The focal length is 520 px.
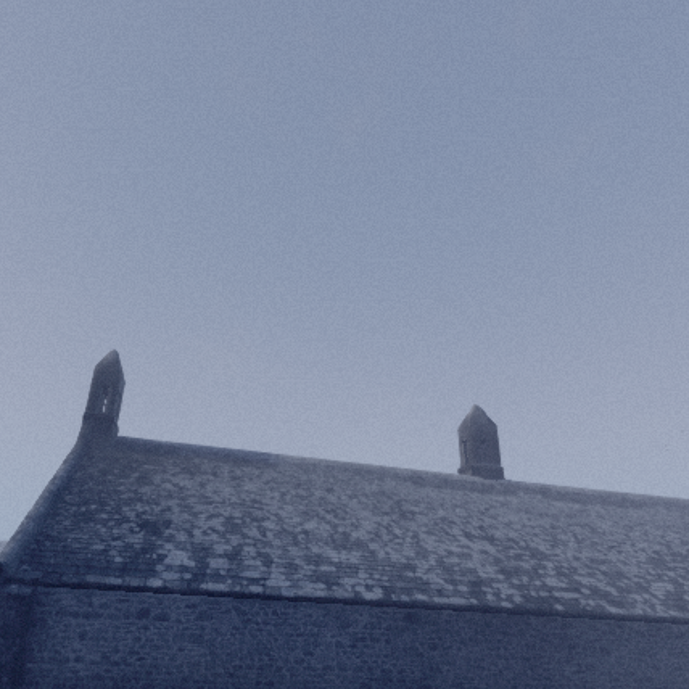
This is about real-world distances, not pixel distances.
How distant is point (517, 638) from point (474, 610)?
1.79m

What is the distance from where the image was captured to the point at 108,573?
13894 mm

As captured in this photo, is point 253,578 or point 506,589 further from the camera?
point 506,589

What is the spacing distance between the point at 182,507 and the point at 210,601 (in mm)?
4314

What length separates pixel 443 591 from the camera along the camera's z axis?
17.0m

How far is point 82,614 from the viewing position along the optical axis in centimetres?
1311

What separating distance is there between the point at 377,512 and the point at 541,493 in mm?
10512

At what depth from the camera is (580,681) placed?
1685 centimetres

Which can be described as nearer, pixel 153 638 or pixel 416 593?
pixel 153 638

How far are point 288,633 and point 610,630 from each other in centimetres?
1140

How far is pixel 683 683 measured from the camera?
1799 centimetres

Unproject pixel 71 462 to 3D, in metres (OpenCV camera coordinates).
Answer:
(-10.64, 4.78, 18.55)

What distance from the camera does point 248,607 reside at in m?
14.6

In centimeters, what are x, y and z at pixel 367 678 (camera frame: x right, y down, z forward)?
(68, 1027, 1479)

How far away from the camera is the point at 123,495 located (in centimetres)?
1768

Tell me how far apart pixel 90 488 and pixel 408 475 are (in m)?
14.5

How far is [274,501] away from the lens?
64.7 feet

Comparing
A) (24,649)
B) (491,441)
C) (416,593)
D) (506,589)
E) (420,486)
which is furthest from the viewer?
(491,441)

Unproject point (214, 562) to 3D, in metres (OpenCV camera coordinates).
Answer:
(-4.19, 7.17, 15.53)

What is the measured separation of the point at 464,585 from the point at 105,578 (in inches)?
467

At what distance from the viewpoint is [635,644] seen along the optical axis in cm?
1808

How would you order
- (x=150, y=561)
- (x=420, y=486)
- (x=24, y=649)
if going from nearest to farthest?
(x=24, y=649), (x=150, y=561), (x=420, y=486)

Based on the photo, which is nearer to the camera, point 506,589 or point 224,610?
point 224,610
